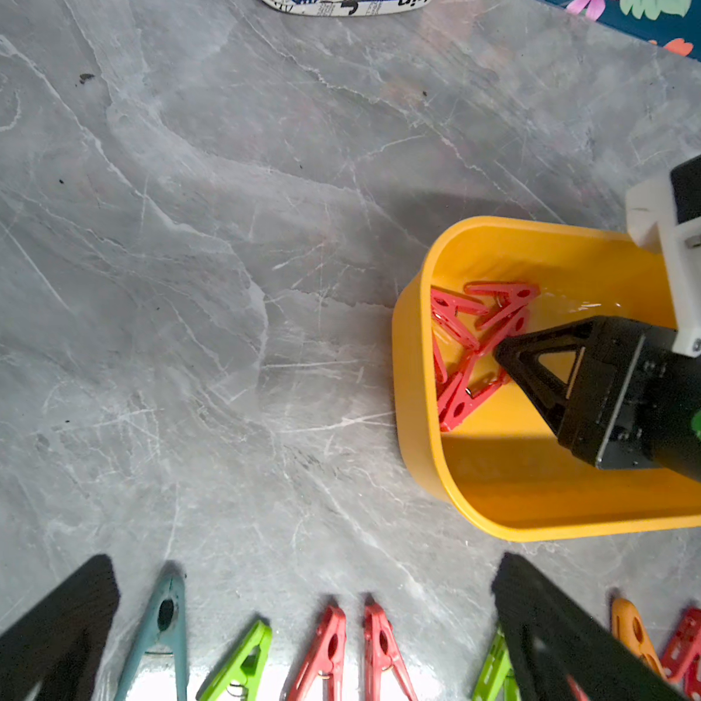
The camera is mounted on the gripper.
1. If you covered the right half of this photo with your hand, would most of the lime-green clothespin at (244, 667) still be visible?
Yes
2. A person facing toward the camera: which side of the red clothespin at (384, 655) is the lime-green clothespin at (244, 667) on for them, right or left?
Right
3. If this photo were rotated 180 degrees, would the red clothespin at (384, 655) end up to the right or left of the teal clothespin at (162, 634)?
Left
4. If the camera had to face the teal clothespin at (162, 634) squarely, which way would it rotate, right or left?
Left
